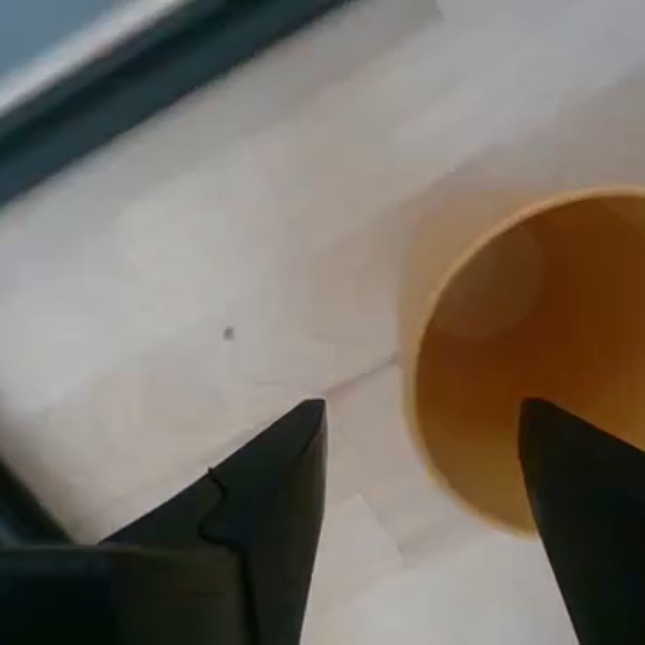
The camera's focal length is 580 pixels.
Operator: Relative to the small orange cup near [595, 359], does the gripper go toward or away from it when sliding slightly left in the camera's view?
Robot: Away from
Operator: If the image is read out row by row starting from the top, is the small orange cup near [595, 359] reached after the black frame rail near [8, 190]?
Robot: Yes
Operator: If the camera were rotated 180 degrees about its viewing axis, would the black frame rail near [8, 190] appear to the left of the gripper?
Robot: No
Operator: If you read the image row by row starting at the bottom edge, which of the black frame rail near [8, 190] or the small orange cup near [595, 359] comes up first?
Robot: The small orange cup
